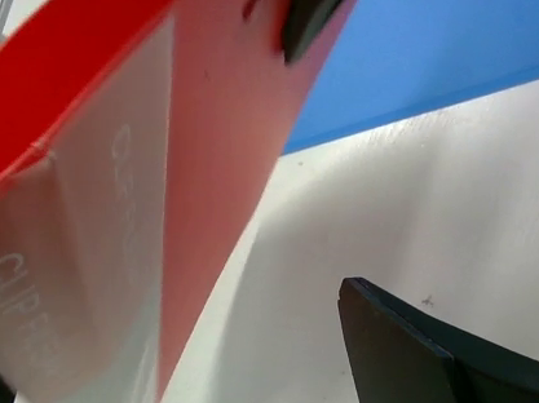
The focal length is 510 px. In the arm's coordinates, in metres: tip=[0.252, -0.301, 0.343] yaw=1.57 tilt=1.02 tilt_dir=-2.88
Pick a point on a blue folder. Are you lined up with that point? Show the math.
Blue folder: pixel (498, 1)
Where the gripper would land if it went straight down: (348, 272)
Gap right in the image ≈ 0.131 m
Gap up in the image ≈ 0.226 m
Image right, in the arm's axes = (cos(yaw), sin(yaw)) = (cos(1.57), sin(1.57)) = (0.001, 1.000)
Image up, in the arm's axes = (-sin(yaw), cos(yaw)) = (-1.000, 0.001)
Move = gap right × image right + gap up × image up = 0.131 × (0.001, 1.000) + 0.226 × (-1.000, 0.001) = (-0.226, 0.131) m
New position = tip + move = (0.252, -0.301) + (-0.226, 0.131) = (0.026, -0.170) m
Length of the move = √((-0.226)² + 0.131²) = 0.261 m
Lined up (within 0.02 m)? 0.261 ≥ 0.02, so no
